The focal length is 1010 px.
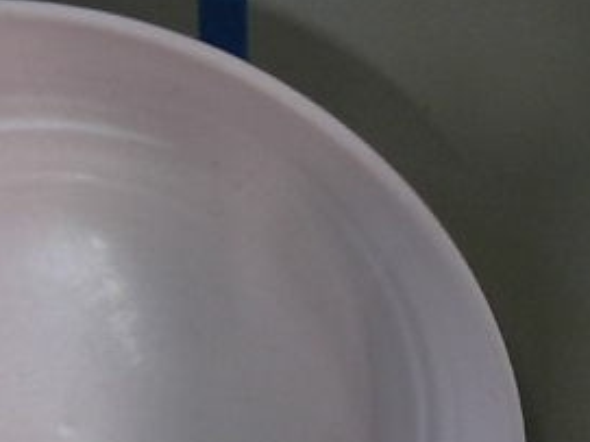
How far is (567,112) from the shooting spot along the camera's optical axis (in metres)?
0.19

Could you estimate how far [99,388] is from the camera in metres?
0.23

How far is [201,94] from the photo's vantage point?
19.5 cm

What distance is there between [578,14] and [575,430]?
0.09 m

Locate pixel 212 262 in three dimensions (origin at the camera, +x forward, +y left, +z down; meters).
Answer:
(0.211, 0.017, 0.008)

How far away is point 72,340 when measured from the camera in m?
0.22

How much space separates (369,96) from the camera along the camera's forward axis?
0.20 meters

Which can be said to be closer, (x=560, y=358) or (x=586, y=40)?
(x=586, y=40)

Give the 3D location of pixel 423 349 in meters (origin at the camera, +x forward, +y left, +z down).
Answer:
(0.209, -0.027, 0.027)

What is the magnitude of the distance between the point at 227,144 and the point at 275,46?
21mm

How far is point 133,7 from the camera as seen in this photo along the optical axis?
7.80 inches

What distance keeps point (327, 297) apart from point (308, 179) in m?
0.03

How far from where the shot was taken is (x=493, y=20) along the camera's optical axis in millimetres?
189

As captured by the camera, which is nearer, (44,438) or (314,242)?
(314,242)

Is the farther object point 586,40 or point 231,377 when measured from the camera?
point 231,377

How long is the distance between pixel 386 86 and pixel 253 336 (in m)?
0.06

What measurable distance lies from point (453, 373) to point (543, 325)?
0.02m

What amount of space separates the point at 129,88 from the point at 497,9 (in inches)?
2.86

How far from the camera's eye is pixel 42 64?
0.652ft

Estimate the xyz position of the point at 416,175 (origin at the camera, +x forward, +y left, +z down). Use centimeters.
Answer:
(20.2, -2.5, -0.9)

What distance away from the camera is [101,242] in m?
0.21
